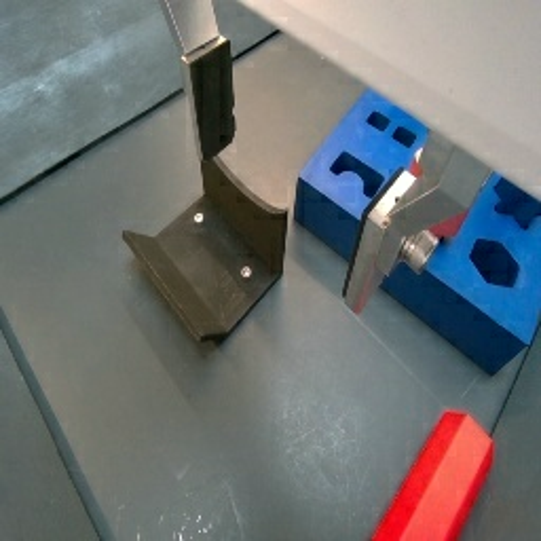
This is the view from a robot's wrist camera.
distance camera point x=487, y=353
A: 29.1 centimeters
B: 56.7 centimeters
A: 29.1 centimeters
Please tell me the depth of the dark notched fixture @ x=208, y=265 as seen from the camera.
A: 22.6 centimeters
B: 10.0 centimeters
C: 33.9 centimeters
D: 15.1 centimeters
C: 33.9 centimeters
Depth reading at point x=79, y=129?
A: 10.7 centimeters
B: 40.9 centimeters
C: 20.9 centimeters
B: 40.9 centimeters
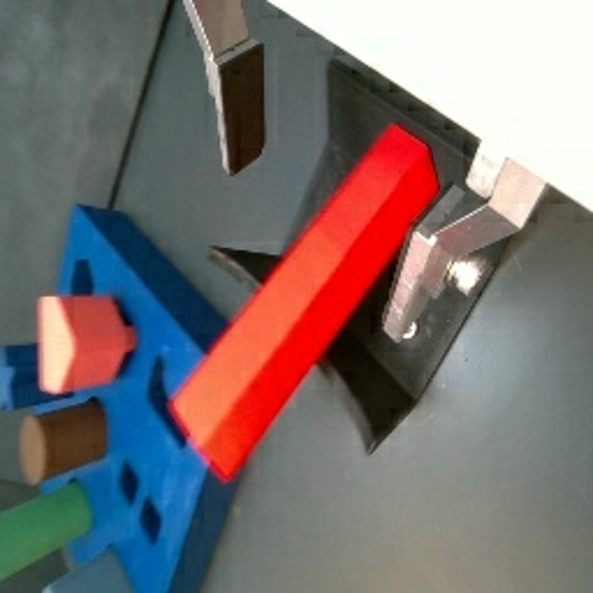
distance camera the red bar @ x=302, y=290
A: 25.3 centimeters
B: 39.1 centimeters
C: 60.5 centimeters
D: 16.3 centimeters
D: 16.3 centimeters
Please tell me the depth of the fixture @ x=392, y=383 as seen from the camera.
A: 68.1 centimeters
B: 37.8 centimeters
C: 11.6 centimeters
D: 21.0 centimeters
D: 21.0 centimeters
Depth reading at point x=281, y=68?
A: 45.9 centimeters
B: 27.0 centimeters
B: 27.0 centimeters
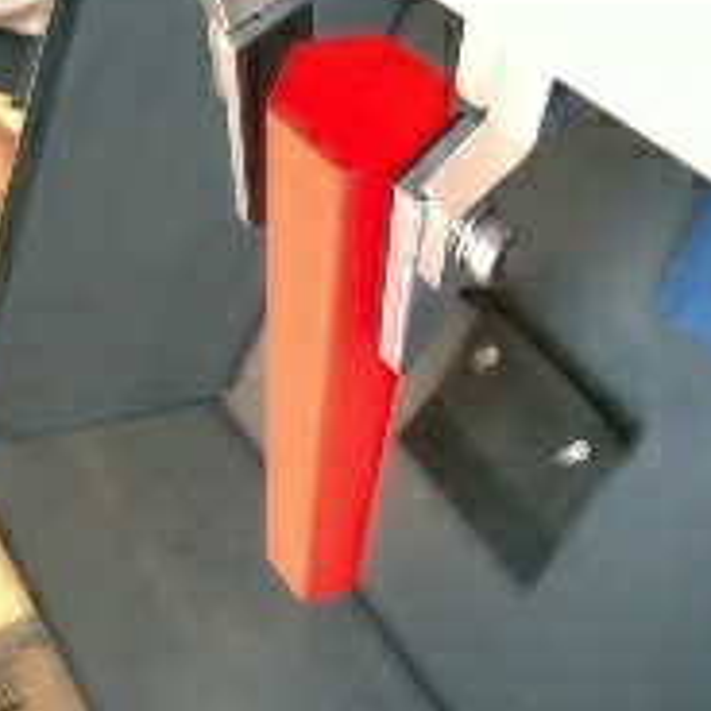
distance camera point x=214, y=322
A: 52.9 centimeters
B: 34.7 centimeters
A: 52.9 centimeters
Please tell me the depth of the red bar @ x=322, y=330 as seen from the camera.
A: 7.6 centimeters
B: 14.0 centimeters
B: 14.0 centimeters
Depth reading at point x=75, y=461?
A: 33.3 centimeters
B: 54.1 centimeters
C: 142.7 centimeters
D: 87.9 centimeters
B: 54.1 centimeters
